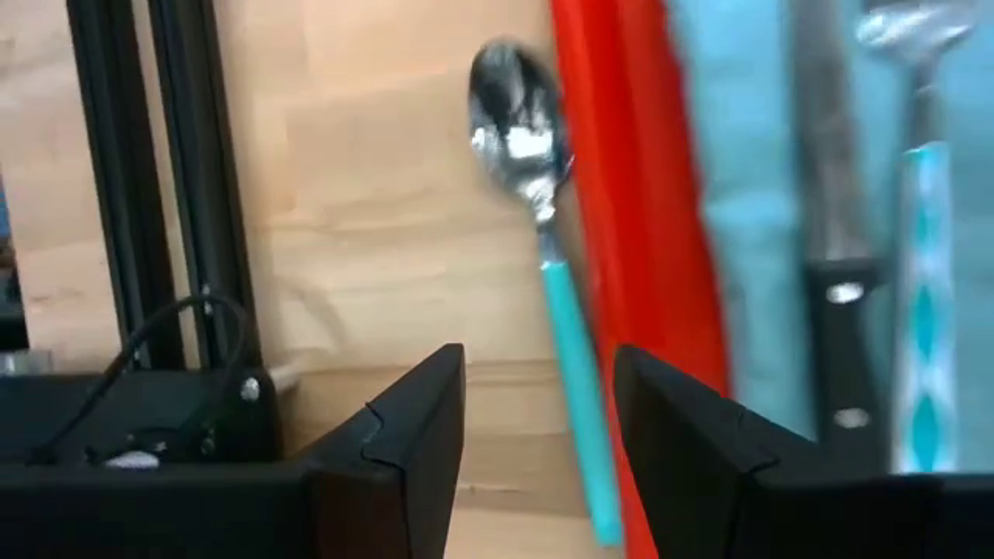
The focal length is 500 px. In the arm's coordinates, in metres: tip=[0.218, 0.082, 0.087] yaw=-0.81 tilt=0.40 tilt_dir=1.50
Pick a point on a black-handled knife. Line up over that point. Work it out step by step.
Black-handled knife: pixel (831, 280)
Where the gripper would land: (591, 320)
Gap right in the image: about 0.078 m
Gap up in the image: about 0.017 m
Image right, in the arm's axes = (cos(yaw), sin(yaw)) = (cos(-0.81), sin(-0.81)) = (0.689, -0.724)
Image up, in the arm's axes = (-sin(yaw), cos(yaw)) = (0.724, 0.689)
Move = gap right * image right + gap up * image up = 0.078 * (0.689, -0.724) + 0.017 * (0.724, 0.689) = (0.066, -0.045) m
New position = tip + move = (0.218, 0.082) + (0.066, -0.045) = (0.284, 0.037) m
Distance to move = sqrt(0.066^2 + (-0.045)^2) = 0.080 m
Already lined up (within 0.02 m)? 0.080 >= 0.02, so no
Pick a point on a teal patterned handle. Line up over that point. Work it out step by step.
Teal patterned handle: pixel (923, 295)
Where the gripper would land: (591, 320)
Gap right in the image: about 0.105 m
Gap up in the image: about 0.012 m
Image right, in the arm's axes = (cos(yaw), sin(yaw)) = (cos(-0.81), sin(-0.81)) = (0.689, -0.724)
Image up, in the arm's axes = (-sin(yaw), cos(yaw)) = (0.724, 0.689)
Move = gap right * image right + gap up * image up = 0.105 * (0.689, -0.724) + 0.012 * (0.724, 0.689) = (0.081, -0.068) m
New position = tip + move = (0.218, 0.082) + (0.081, -0.068) = (0.299, 0.014) m
Distance to move = sqrt(0.081^2 + (-0.068)^2) = 0.106 m
Already lined up (within 0.02 m)? 0.106 >= 0.02, so no
